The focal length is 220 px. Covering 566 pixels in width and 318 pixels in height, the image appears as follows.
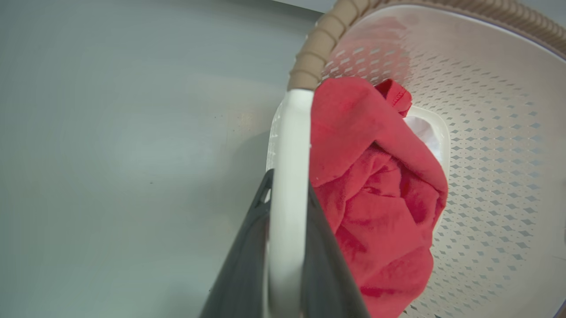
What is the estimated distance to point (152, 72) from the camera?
19.5cm

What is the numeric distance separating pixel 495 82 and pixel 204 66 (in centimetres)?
25.7

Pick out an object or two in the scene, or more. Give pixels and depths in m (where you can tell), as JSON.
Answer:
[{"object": "crumpled red garment", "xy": [376, 176]}, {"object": "laundry basket", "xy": [486, 132], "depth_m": 0.219}]

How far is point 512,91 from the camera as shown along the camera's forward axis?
17.0 cm

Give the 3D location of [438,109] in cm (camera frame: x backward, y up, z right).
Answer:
(-23.6, 6.5, 17.3)

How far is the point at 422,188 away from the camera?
0.512 ft

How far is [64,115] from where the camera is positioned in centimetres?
17.2

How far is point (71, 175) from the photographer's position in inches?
7.16

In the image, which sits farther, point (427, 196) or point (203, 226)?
point (203, 226)

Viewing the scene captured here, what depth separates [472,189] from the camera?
243 mm

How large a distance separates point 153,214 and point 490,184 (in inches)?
13.98

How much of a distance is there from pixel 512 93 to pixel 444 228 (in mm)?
164

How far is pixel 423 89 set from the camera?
0.671ft

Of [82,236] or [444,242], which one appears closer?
[82,236]

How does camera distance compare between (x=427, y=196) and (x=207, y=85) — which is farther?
(x=207, y=85)

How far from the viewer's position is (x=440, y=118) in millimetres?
247

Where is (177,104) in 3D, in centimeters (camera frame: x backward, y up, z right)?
(-20.2, 6.1, -9.9)

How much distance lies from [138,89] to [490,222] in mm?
385
